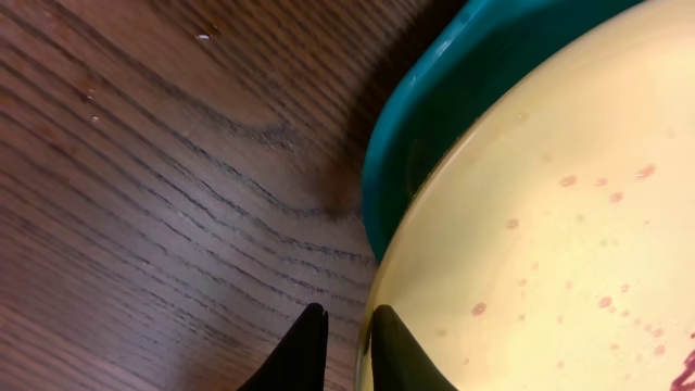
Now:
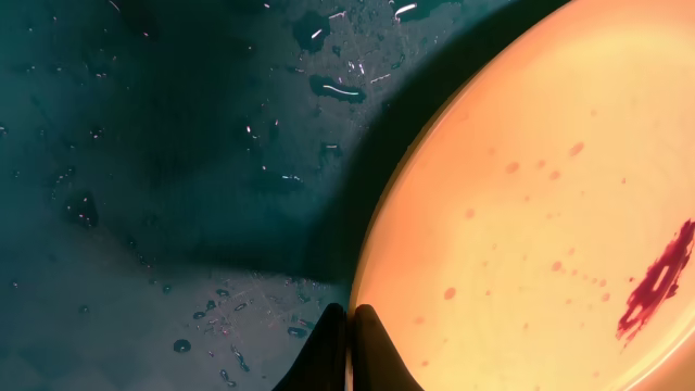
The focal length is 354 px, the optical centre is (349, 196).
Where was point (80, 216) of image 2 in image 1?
out of view
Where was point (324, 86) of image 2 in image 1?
out of view
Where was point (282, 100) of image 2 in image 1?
out of view
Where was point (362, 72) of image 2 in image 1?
out of view
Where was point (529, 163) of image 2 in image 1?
moved
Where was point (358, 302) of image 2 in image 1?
on the gripper
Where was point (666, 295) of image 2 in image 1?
out of view
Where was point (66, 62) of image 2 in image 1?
out of view
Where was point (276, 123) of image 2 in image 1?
out of view
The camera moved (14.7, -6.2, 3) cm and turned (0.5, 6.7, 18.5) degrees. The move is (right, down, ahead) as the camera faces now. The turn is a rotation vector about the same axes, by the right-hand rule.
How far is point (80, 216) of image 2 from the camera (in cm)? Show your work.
Same point in image 1: out of view, so can't triangulate
Estimated depth ≈ 8.3 cm
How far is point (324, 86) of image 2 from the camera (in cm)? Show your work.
Same point in image 1: out of view, so can't triangulate
Estimated depth ≈ 8.7 cm
